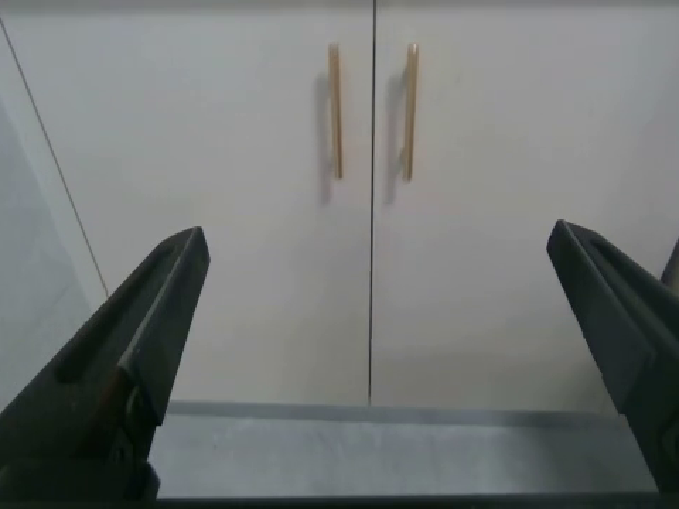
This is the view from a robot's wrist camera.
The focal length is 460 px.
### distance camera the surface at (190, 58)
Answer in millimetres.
Around 499 mm.

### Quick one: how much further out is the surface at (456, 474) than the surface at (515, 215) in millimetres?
Around 227 mm deeper.

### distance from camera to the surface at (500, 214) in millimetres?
584 mm.

